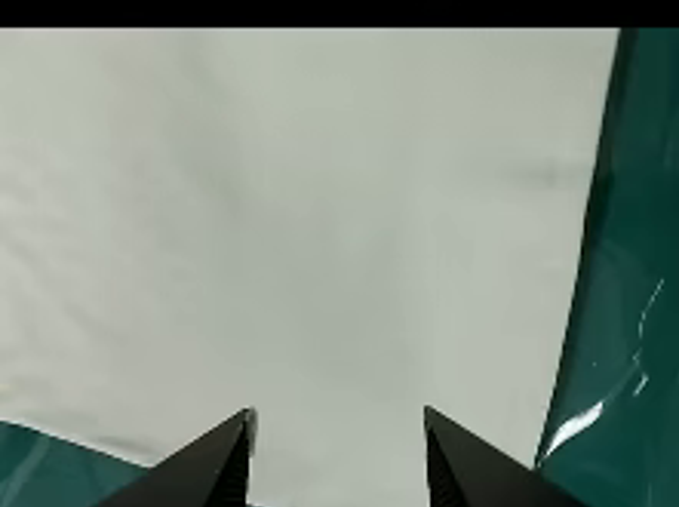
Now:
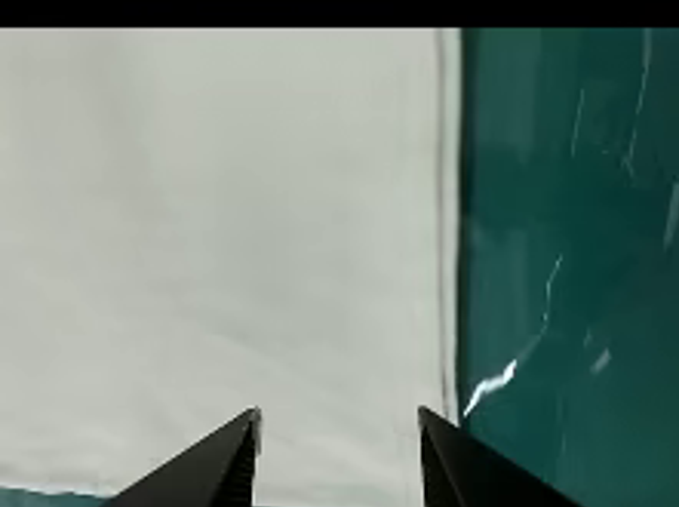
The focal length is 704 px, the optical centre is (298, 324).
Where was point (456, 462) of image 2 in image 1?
on the gripper
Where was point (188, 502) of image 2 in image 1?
on the gripper
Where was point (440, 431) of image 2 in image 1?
on the gripper
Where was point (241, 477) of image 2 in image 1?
on the gripper
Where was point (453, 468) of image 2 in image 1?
on the gripper
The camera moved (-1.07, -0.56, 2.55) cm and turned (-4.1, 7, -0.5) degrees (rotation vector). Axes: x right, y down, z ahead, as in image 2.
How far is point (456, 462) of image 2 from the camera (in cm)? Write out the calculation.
Same point in image 1: it moves with the camera, so can't triangulate
Depth by eye ≈ 14.3 cm
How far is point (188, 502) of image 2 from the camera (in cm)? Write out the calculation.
Same point in image 1: it moves with the camera, so can't triangulate
Depth by eye ≈ 11.7 cm
